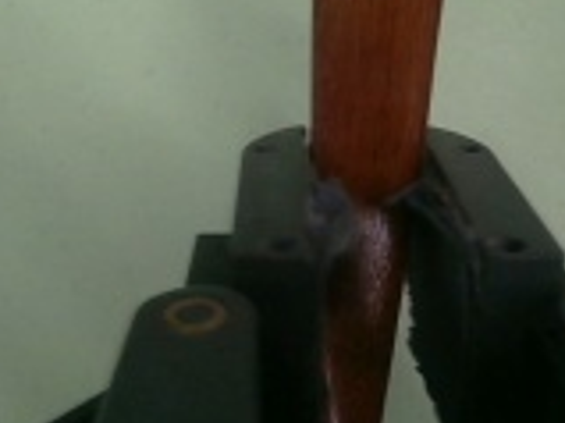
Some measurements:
How big is the depth gap between the point at 40,190 and the point at 406,26 in centimeters? Digits only.
Answer:
7.4
depth of the point at 12,15
[centimeters] Digits only.
Answer:
15.6
I'd like to know the distance between the point at 15,211 and the point at 406,26. [centimeters] Digits only.
Answer:
10.1
What's the distance from my viewpoint to the point at 438,151 in centimeters? Digits only.
Answer:
9.8
Need the farther of the point at 264,307 and the point at 549,143 from the camera.
Answer:
point at 549,143
At what distance from the camera does the point at 15,211 appear in centimeters? Digits only.
Answer:
15.5
